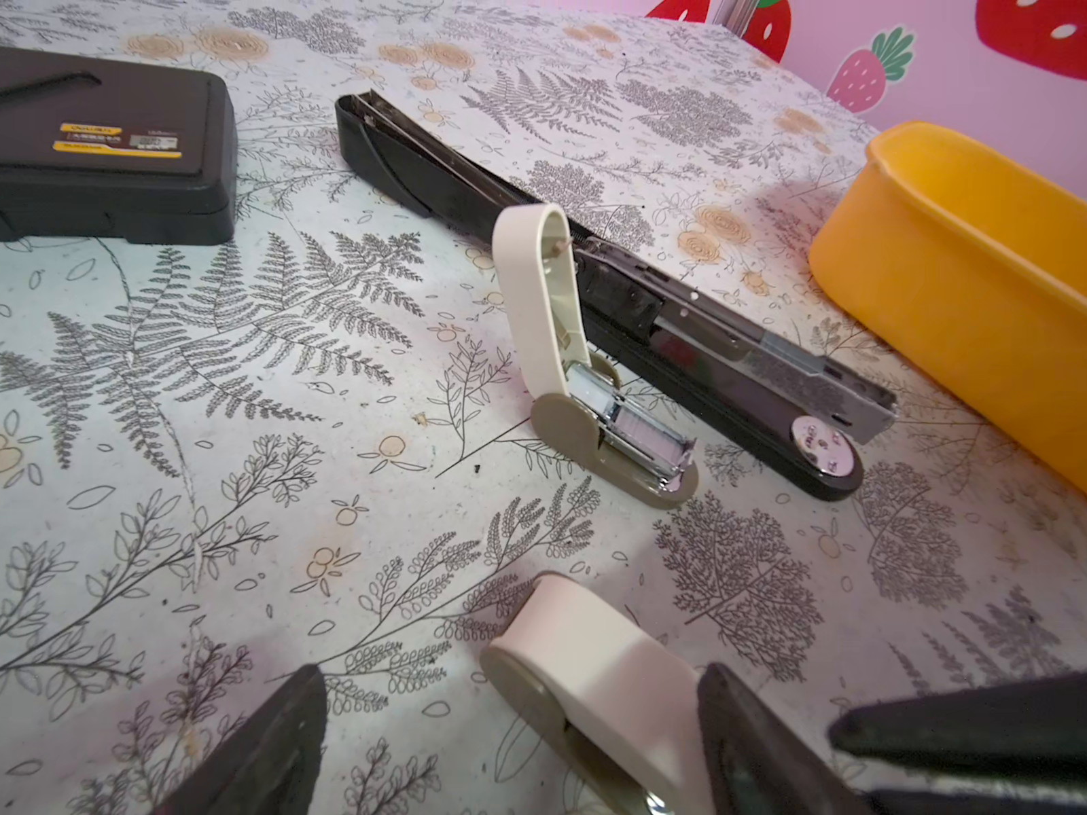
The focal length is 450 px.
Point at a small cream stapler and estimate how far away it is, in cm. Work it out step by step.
Pixel: (594, 426)
Edges: (495, 226), (654, 506)
Size in pixels = √((654 - 495)² + (506 - 226)²) = 322 px
Physical size ≈ 10.6 cm
Depth = focal length × physical size / size in pixels = 450 × 10.6 / 322 = 14.8 cm
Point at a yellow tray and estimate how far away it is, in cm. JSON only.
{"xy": [1011, 286], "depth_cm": 20.9}
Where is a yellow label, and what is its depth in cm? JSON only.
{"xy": [60, 145], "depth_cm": 16.4}
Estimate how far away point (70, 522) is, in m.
0.124
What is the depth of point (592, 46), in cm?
43.8
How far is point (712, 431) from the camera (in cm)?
19.8
